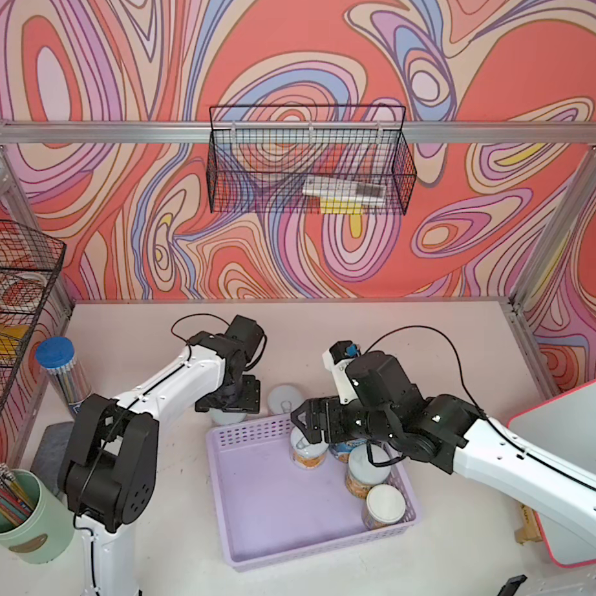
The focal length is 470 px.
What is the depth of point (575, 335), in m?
1.044
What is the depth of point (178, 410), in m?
0.599
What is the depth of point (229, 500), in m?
0.897
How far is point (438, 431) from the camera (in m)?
0.543
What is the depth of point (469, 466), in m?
0.527
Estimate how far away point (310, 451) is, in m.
0.903
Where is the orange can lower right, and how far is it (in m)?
(384, 503), 0.812 m
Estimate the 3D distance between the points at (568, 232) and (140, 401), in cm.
102.2
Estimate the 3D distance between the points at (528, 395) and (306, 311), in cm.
56.3
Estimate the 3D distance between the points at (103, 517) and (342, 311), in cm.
86.6
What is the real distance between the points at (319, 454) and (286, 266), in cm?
50.3
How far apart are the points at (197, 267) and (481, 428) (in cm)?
83.3
